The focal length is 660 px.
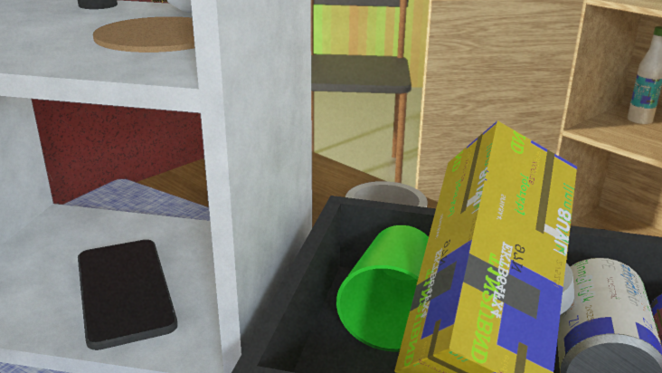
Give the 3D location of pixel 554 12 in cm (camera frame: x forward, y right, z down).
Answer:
(143.3, 49.3, -38.3)

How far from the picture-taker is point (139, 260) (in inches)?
24.97

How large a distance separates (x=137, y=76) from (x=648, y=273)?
0.464m

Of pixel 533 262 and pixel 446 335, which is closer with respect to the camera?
pixel 446 335

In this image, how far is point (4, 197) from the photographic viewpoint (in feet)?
2.197

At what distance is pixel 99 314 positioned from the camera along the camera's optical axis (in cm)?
56.0

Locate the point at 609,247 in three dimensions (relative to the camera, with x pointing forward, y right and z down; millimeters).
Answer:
(580, 250, 55)

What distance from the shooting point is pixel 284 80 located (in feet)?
1.738

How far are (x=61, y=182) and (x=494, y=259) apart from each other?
2.332 ft

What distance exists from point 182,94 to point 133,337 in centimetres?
23.5

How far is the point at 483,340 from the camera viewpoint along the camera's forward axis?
39.8 cm

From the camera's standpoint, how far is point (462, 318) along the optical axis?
399mm

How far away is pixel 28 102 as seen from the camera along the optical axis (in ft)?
2.274

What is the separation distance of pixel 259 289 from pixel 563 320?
24.0 cm

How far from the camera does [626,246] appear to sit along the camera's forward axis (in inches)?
22.69
